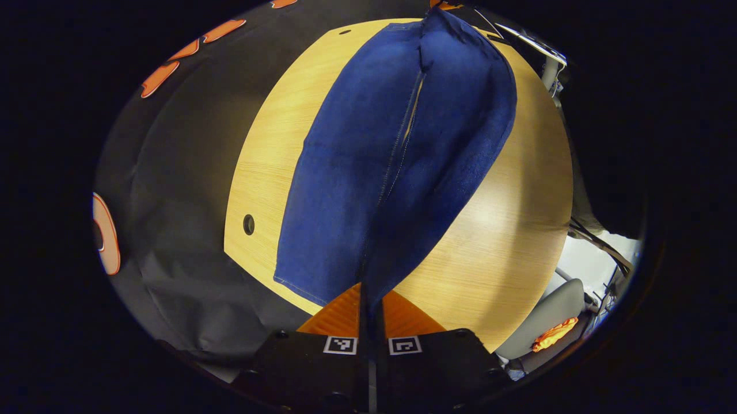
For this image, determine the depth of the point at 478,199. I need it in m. The distance between the camera and the point at 478,199 comes out to 0.171 meters.
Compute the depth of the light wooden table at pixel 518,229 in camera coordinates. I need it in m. The scene depth at the light wooden table at pixel 518,229 is 0.150 meters.
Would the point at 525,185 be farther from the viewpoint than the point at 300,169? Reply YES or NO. NO.
